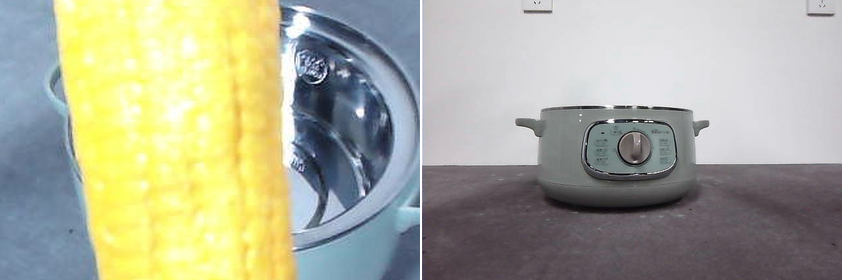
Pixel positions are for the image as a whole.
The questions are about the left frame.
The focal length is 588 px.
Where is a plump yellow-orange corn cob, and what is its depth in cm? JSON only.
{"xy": [179, 170], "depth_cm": 9.6}
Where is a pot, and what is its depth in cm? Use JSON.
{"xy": [348, 136], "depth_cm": 44.3}
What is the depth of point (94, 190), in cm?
10.1
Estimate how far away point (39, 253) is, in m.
0.483
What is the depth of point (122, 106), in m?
0.096
